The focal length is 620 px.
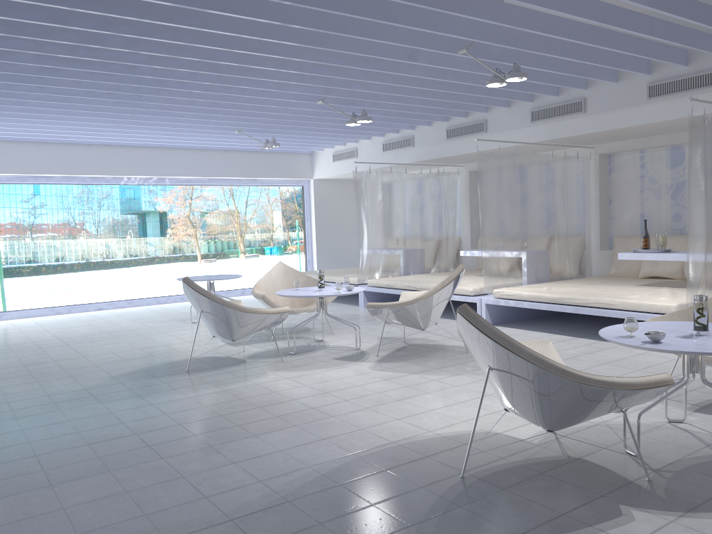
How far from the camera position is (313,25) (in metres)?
4.17

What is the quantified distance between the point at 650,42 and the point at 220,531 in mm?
5147

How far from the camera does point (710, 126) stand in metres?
4.83

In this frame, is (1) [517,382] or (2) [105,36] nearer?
(1) [517,382]

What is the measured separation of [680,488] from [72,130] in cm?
772

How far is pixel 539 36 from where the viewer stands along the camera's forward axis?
4.98 metres

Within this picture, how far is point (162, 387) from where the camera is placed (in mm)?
4455

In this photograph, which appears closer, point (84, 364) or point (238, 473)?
point (238, 473)

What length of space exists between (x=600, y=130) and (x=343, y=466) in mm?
4985

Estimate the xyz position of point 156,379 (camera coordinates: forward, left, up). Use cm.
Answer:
(469, 152, -86)

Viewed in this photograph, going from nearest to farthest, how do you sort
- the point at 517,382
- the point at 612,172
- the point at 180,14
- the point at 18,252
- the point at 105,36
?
the point at 517,382 < the point at 180,14 < the point at 105,36 < the point at 612,172 < the point at 18,252

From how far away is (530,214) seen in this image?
22.8 feet

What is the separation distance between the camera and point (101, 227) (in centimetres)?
1077

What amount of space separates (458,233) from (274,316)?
5487 mm

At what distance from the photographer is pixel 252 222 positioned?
40.8ft

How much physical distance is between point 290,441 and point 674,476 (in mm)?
1801

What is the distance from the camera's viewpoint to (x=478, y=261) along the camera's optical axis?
910 centimetres

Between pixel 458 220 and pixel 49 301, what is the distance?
22.7 feet

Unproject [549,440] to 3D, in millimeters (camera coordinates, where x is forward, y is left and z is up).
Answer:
(3091, -971, -870)

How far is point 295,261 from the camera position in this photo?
42.7 feet

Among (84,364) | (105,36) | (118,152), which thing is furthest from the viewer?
(118,152)

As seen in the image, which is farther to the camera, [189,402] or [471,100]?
[471,100]

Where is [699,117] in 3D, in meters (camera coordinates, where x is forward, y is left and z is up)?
(4.69, -2.62, 1.14)
